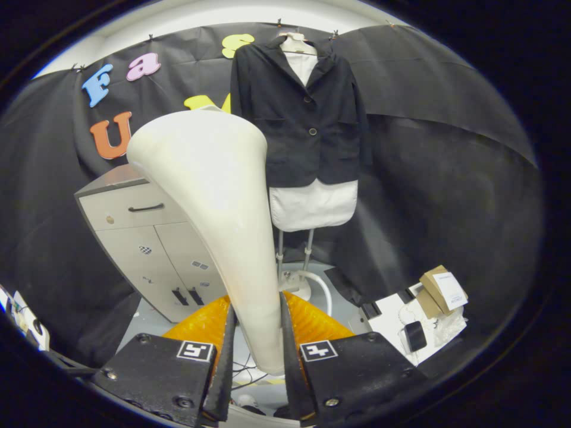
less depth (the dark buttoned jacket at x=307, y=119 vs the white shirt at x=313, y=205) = dark buttoned jacket
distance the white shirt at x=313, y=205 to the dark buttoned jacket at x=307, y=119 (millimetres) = 313
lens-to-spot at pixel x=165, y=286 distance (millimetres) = 563
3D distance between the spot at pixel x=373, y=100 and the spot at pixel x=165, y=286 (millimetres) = 1278
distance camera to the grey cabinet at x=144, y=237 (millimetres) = 428
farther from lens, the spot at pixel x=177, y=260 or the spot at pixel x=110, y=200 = spot at pixel x=177, y=260
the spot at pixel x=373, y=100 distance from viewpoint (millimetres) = 671
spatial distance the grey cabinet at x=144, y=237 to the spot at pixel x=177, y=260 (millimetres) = 139
